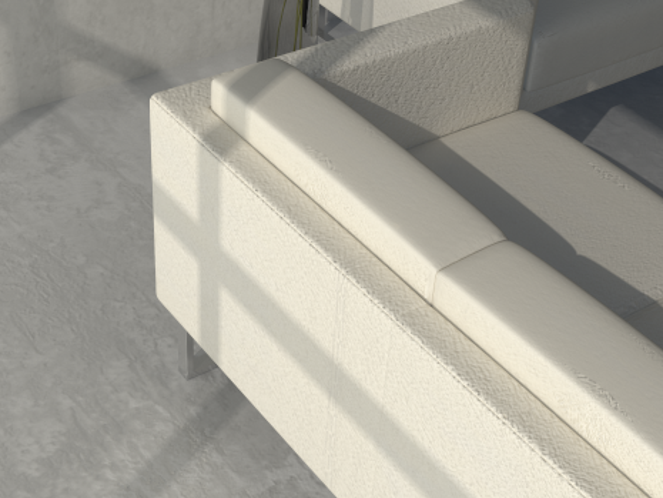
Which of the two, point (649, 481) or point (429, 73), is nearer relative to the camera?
point (649, 481)

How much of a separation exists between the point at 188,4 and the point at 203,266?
1294 mm

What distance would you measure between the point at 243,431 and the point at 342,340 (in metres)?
0.57

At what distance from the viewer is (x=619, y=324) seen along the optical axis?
1575 mm

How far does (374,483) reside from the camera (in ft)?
6.09

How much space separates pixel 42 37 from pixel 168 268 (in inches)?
40.4

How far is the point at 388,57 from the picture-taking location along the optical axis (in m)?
2.23

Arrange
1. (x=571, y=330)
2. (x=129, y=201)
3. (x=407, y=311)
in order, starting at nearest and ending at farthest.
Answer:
(x=571, y=330)
(x=407, y=311)
(x=129, y=201)

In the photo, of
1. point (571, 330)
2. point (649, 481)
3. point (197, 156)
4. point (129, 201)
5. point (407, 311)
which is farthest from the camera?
point (129, 201)

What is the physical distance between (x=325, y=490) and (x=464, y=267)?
688 mm

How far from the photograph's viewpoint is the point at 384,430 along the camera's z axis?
178cm

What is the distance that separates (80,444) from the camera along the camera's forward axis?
224 centimetres

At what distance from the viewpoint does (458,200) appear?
177cm

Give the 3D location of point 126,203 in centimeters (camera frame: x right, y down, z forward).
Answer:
(-46, -10, 282)

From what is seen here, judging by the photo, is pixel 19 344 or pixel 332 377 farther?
pixel 19 344

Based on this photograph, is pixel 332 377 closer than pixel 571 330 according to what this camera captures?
No

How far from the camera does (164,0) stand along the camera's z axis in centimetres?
316

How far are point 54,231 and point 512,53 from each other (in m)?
1.04

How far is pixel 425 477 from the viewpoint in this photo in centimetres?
172

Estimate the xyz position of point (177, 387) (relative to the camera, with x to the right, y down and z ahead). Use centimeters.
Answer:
(-29, 26, 237)

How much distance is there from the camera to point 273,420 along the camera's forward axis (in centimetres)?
208

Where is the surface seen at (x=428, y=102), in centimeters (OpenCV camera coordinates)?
(18, -27, 236)

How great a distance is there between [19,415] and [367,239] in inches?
34.0
